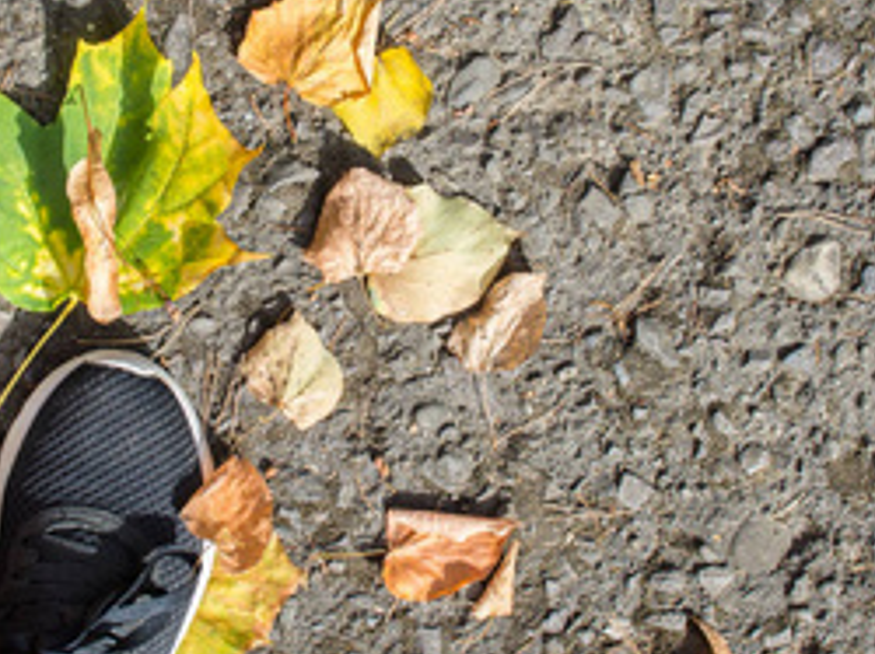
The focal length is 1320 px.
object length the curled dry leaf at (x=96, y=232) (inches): 3
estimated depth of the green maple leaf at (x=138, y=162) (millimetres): 579
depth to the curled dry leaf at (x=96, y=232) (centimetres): 57
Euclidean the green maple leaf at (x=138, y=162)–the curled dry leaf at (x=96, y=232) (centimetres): 4
